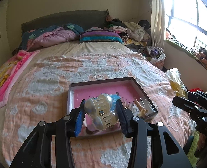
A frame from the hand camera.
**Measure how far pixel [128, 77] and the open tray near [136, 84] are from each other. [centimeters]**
5.3

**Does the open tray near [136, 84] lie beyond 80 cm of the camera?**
no

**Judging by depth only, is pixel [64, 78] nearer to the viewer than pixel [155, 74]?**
yes

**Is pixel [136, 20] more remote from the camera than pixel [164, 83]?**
yes

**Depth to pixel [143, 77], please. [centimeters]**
48.4

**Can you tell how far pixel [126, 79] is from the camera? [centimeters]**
41.0

